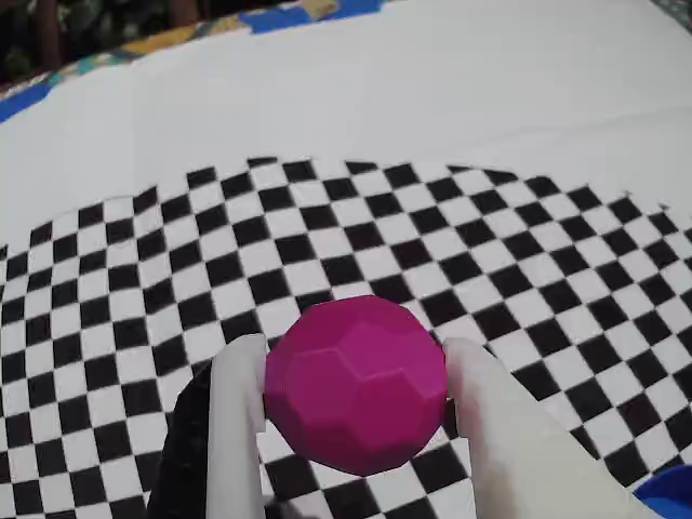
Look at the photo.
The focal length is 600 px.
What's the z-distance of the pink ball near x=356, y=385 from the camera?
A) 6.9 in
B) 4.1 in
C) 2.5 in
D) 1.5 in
B)
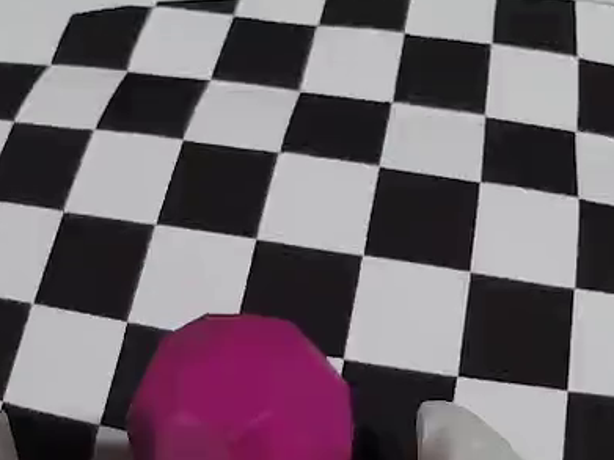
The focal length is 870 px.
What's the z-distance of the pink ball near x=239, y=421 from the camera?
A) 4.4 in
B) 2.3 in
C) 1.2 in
A)
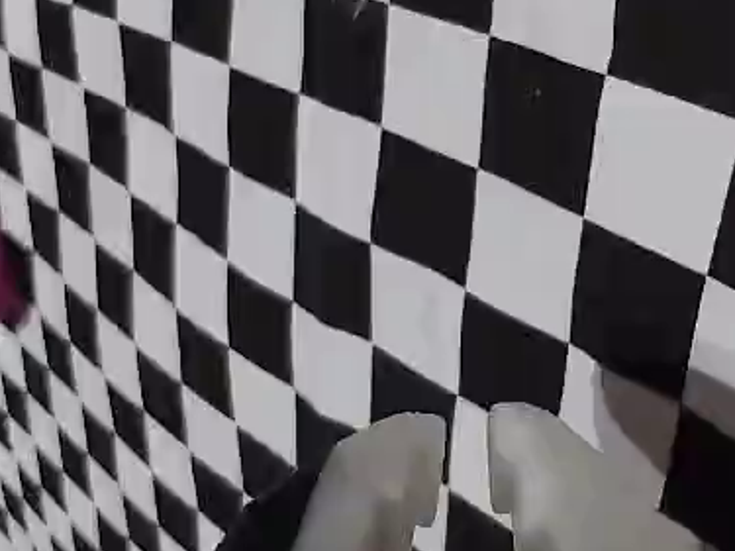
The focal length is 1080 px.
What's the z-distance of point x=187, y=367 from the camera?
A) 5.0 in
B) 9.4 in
B)
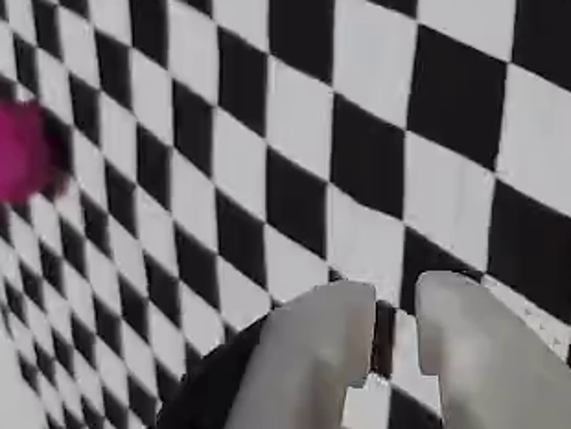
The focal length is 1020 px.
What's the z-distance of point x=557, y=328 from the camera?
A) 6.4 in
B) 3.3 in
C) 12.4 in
A)
